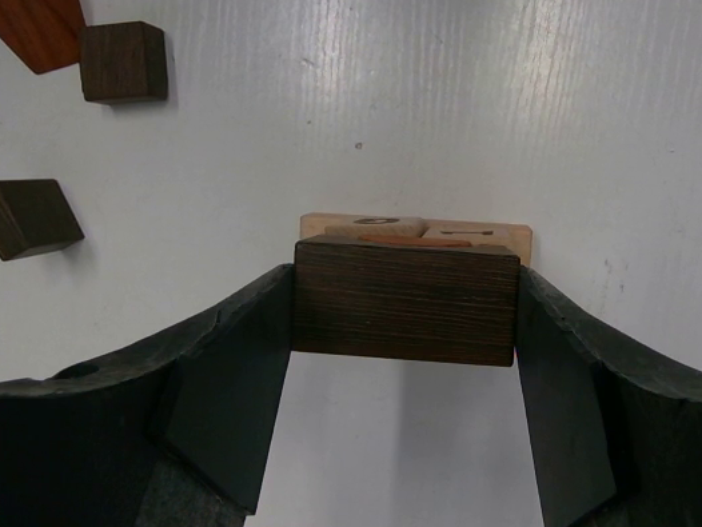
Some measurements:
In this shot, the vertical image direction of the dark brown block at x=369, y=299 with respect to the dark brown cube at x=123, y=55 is down.
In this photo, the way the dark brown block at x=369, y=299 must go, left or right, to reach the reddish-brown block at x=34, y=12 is left.
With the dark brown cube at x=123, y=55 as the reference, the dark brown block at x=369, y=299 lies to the right in the picture.
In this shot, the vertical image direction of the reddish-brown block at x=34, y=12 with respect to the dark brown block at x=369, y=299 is up.
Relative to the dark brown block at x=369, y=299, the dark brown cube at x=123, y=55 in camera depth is farther.
